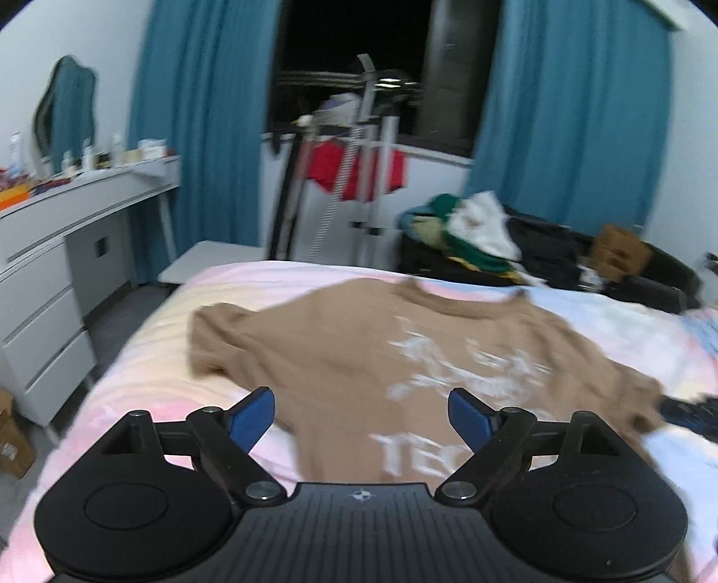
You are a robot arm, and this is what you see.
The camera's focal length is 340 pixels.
how far apart the red garment near [325, 166] and the surface at [106, 155]
(Unit: centimeters) Roughly is fine. Leave out the unit.
Answer:
101
Depth comparison between the red garment near [325, 166] and the surface at [334, 385]: which is farther?
Answer:
red garment near [325, 166]
camera to the surface at [295, 417] distance pls
(Unit: centimeters) Roughly is fine. Leave out the unit.
Answer:
28
How much is the distance from the surface at [570, 345] to the tan T-shirt near [340, 358]? (Unit: centimeters) Roughly is fine. Leave out the unit.
Answer:
37
Could you estimate how far the tan T-shirt near [340, 358] is from the camera? (Unit: centimeters) Roughly is fine. Leave out the unit.
Answer:
37
